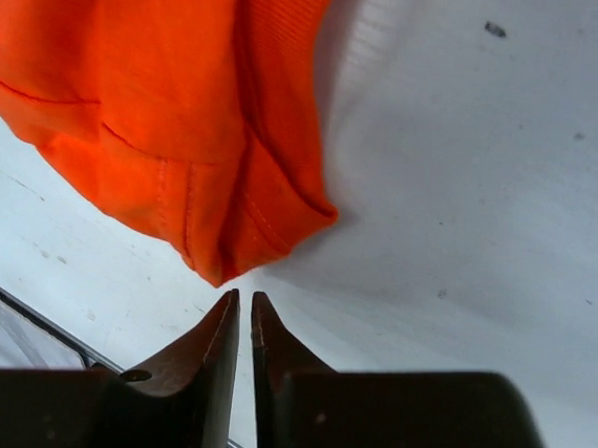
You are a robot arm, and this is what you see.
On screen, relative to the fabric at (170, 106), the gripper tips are lower.
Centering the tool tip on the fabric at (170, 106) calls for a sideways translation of 1.5 centimeters to the left.
